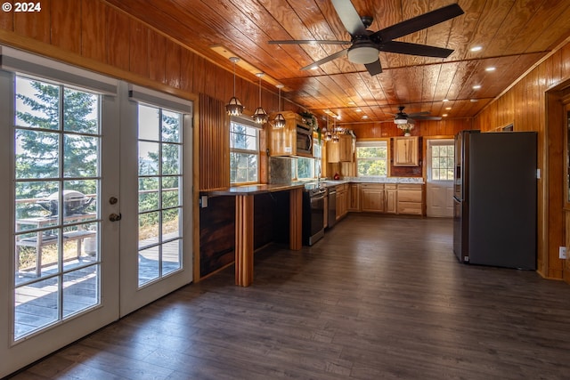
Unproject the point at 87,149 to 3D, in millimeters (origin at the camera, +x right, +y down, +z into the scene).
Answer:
(-1402, -291, 2270)

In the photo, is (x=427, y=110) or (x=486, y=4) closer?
(x=486, y=4)

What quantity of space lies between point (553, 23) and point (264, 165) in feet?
11.6

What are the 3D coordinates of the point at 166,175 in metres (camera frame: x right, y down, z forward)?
(-1.11, -0.13, 2.99)

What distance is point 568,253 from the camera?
11.0ft

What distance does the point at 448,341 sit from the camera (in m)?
2.21

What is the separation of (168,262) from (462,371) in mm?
2497

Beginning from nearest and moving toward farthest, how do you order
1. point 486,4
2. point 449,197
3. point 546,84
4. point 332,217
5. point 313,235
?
point 486,4 → point 546,84 → point 313,235 → point 332,217 → point 449,197

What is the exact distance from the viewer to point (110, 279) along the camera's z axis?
2.45 metres

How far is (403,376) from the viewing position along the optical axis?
6.00 ft

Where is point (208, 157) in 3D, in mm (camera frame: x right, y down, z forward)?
(-834, -351, 3498)

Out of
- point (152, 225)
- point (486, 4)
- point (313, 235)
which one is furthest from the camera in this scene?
point (313, 235)

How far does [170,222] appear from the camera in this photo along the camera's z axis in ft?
10.1

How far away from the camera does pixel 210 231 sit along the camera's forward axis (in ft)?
11.8

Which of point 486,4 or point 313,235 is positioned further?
point 313,235

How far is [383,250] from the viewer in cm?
474

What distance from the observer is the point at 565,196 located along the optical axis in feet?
11.1

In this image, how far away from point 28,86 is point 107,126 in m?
0.54

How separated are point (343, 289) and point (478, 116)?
5.88m

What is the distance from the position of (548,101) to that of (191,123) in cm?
382

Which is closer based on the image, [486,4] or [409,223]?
[486,4]

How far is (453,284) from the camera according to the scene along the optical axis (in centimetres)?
335

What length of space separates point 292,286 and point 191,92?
2.23 meters
